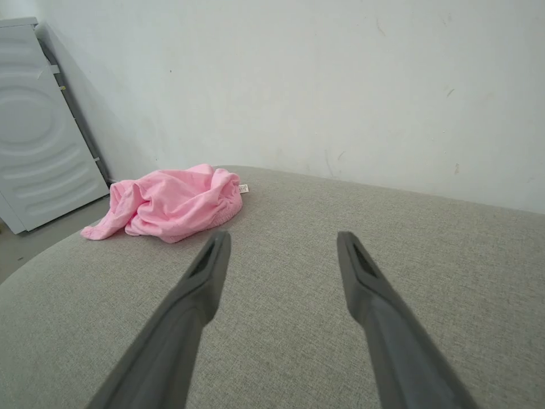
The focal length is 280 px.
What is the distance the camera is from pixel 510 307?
0.204 m

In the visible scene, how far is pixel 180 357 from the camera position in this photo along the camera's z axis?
66mm

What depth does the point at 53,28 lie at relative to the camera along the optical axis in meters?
1.243

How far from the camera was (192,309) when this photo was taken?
7.6 cm

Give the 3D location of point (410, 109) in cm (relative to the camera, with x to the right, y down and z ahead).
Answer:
(23.9, -16.5, 47.3)

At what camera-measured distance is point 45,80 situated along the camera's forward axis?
129.4 cm

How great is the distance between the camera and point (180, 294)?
0.256 ft

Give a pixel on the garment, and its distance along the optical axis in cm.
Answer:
(173, 201), 36.0 cm

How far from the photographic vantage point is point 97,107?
1.341 meters

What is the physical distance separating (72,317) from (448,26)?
61.0 cm

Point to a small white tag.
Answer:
(244, 189)

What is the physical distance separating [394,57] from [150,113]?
89.0cm

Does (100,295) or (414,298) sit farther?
(100,295)

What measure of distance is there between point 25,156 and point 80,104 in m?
0.369

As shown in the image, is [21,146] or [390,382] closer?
[390,382]

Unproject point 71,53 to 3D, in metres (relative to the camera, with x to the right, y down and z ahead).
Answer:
(-0.885, -0.665, 1.234)

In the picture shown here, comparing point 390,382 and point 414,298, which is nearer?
point 390,382

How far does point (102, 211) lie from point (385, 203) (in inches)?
59.66

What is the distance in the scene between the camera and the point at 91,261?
1.264 feet
